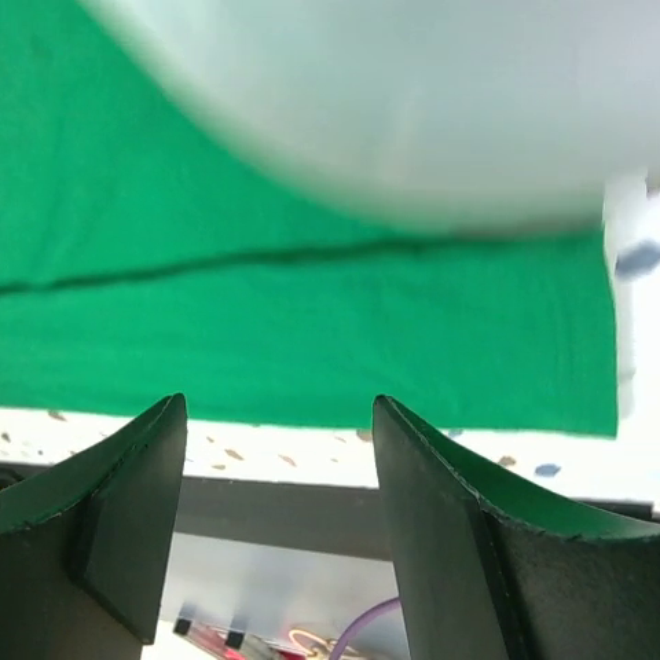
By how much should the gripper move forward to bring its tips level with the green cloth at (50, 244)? around 11.5 cm
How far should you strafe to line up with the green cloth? 10.9 cm left
